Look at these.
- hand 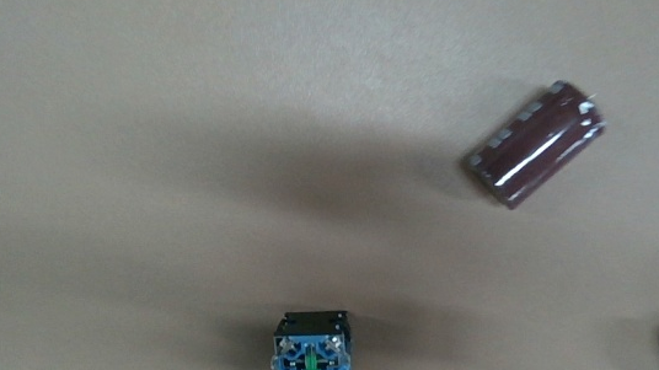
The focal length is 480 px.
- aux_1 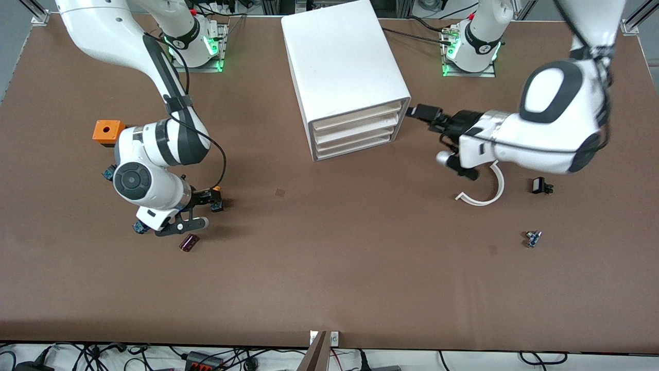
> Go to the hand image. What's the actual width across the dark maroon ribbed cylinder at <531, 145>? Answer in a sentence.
A gripper closing on the dark maroon ribbed cylinder at <531, 145> needs an opening of about 30 mm.
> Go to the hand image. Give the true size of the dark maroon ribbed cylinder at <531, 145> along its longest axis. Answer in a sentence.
The estimate for the length of the dark maroon ribbed cylinder at <531, 145> is 54 mm.
